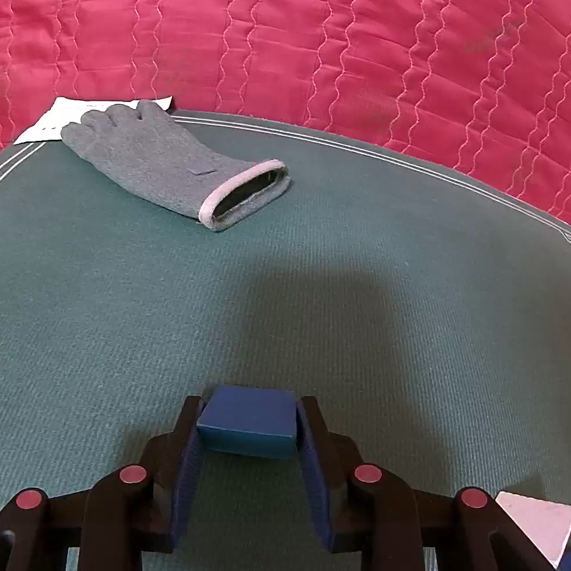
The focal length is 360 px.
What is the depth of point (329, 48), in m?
0.29
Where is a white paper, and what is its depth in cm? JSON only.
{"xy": [66, 111], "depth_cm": 29.9}
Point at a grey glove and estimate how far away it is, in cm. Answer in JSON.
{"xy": [137, 147], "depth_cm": 22.9}
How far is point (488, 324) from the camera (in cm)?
19.1
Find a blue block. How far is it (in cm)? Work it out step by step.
Pixel: (253, 422)
Edge pixels: (199, 417), (296, 426)
Span in the image = √((296 - 199)² + (426 - 417)²) = 97 px
True span ≈ 3.0 cm
Depth = focal length · true span / span in the image = 360 · 3.0 / 97 = 11.1 cm
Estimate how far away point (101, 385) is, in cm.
13.2
